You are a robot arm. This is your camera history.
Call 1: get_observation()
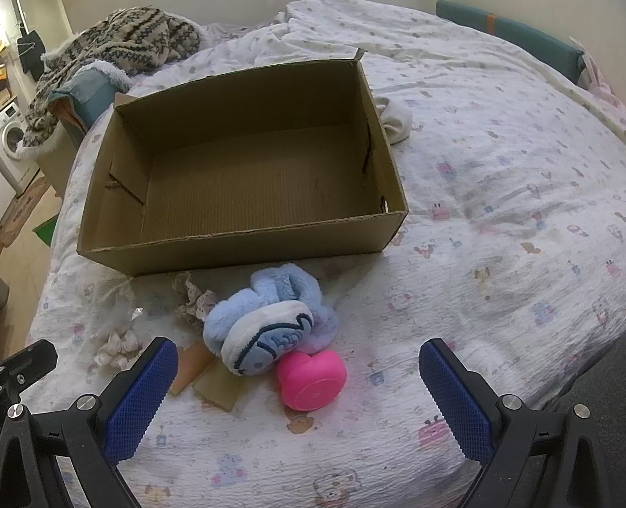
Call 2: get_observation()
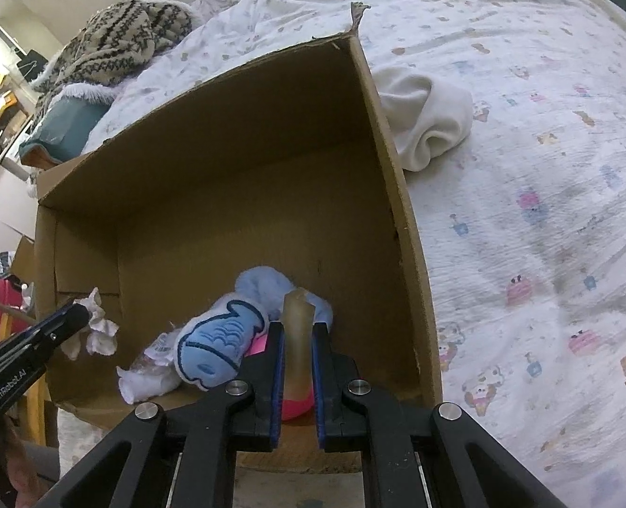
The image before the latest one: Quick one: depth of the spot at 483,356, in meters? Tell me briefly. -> Depth: 0.197 m.
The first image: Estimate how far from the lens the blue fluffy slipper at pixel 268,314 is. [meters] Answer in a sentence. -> It's about 0.172 m away.
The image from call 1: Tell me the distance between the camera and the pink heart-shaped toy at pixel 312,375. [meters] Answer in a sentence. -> That's 0.173 m.
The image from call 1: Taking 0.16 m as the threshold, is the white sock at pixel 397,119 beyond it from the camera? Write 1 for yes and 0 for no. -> 1
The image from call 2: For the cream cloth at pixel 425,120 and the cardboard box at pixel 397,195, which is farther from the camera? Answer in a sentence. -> The cream cloth, it's more distant.
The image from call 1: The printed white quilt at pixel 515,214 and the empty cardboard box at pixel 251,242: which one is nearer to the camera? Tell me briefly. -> Closer: the empty cardboard box
